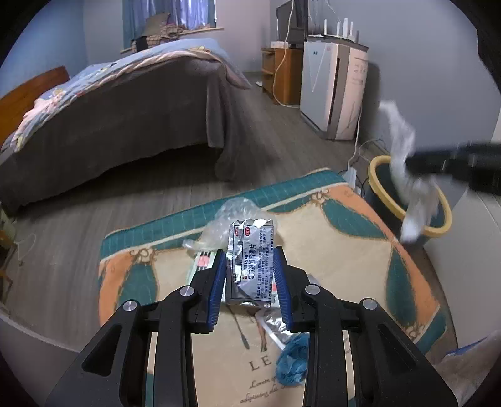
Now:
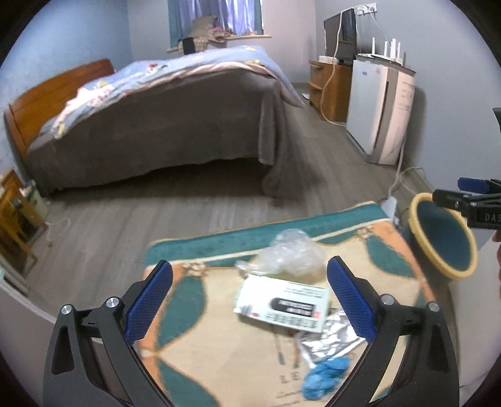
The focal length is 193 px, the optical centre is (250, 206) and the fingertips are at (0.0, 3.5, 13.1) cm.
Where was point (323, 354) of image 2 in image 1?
[290, 333]
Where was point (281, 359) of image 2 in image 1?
[246, 343]
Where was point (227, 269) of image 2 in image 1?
[176, 250]
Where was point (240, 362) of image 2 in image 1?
[202, 350]
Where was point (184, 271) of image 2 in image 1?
[133, 258]
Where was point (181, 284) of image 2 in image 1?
[131, 273]
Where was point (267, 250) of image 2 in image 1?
[213, 223]
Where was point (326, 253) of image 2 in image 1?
[279, 222]
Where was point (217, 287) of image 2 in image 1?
[168, 270]
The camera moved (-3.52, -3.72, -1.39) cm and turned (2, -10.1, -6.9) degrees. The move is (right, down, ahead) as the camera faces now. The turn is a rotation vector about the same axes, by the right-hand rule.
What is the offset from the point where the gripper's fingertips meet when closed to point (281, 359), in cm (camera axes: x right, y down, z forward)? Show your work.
In image 1: (246, 343)
Lens distortion: too large to triangulate
Depth by eye ≈ 20.4 cm
Right of the camera ≈ 4.2 cm
Down from the camera ≈ 21.3 cm
Offset = (right, down, depth) − fingertips = (4.2, 21.3, 20.4) − (0.0, 3.5, 13.1) = (4.2, 17.8, 7.3) cm
Between the fingers? no
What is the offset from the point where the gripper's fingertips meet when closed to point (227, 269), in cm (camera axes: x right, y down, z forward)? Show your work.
In image 1: (176, 250)
Lens distortion: small
Corrected for the turn = (176, 250) rotated by (-2, 10.1, 6.9) degrees = (208, 248)
Parallax in y = 248 − 269 = -21 px
Pixels from centre = 248 − 206 = 42 px
Depth = (focal length × move down − pixels from centre × move ahead) / parallax = (193 × (-3.72) − 42 × (-1.39)) / (-21) = (-717.96 − (-58.38)) / (-21) = -659.58 / (-21) = 31.4 cm
Right of the camera ≈ -3.9 cm
Down from the camera ≈ 10.6 cm
Offset = (right, down, depth) − fingertips = (-3.9, 10.6, 31.4) − (0.0, 3.5, 13.1) = (-3.9, 7.1, 18.3) cm
Between the fingers? no
